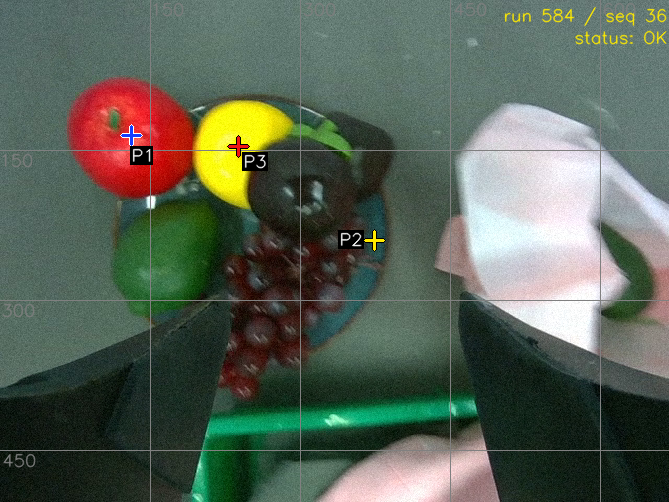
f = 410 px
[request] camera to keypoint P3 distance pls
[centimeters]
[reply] 26.6
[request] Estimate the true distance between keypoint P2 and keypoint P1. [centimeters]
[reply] 18.5
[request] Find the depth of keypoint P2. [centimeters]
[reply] 32.7
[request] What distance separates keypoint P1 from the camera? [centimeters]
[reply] 25.0
